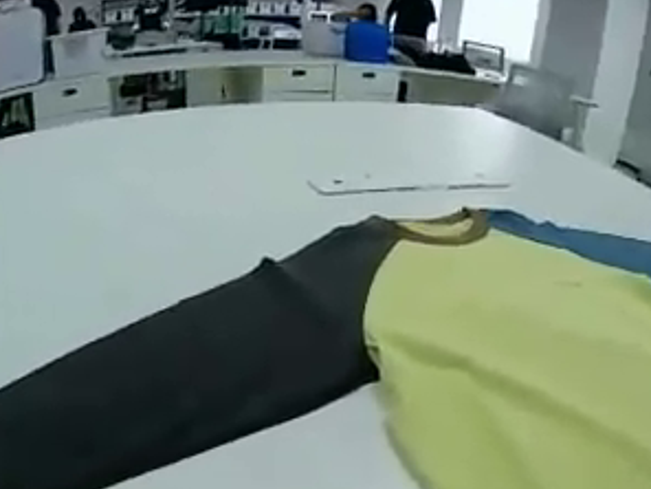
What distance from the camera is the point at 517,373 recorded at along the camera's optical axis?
0.272 metres

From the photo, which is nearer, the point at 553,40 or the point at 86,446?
the point at 86,446

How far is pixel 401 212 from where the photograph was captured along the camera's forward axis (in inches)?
19.81

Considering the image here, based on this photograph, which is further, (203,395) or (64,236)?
(64,236)

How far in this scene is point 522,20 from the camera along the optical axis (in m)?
4.829

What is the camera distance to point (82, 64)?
1903 mm

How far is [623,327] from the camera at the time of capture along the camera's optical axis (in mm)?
327

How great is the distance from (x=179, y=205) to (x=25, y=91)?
6.256ft

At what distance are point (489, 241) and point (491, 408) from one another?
240 mm

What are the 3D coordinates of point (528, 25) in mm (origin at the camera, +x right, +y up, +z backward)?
(2353, 2720, -4753)

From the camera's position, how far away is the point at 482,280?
1.220ft

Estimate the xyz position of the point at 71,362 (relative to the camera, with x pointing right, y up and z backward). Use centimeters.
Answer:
(-16.5, -6.9, -26.1)

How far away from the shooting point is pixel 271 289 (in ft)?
1.139

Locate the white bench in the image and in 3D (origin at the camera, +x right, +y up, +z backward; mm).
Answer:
(168,161), at (-223, 123, -634)

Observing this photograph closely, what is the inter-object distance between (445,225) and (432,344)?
20.9cm

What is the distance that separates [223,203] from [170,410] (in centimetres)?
29.6

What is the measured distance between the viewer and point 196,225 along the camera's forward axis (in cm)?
44.6

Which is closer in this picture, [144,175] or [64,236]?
[64,236]
